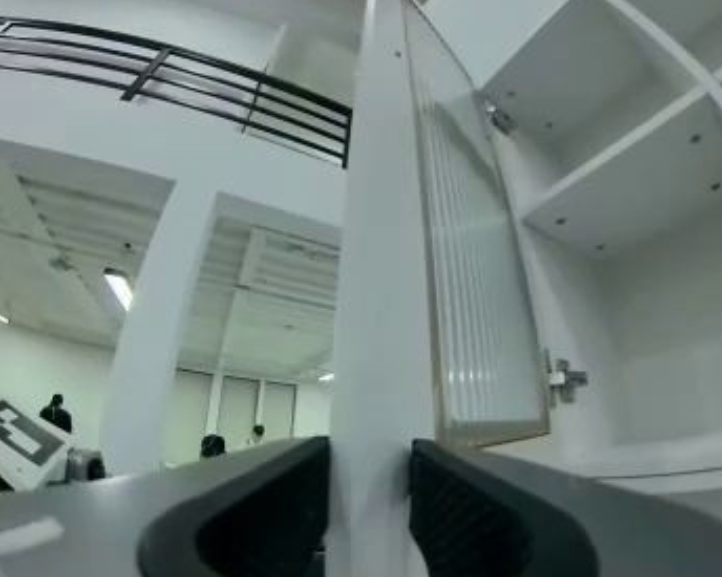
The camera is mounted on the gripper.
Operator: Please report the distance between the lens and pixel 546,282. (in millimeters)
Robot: 361 mm
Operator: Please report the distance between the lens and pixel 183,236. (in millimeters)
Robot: 1296 mm
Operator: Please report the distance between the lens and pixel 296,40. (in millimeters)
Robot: 2840 mm
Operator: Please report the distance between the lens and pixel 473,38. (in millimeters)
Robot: 982 mm
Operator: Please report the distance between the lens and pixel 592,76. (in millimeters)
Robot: 442 mm
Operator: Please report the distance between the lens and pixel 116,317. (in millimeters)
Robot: 3769 mm
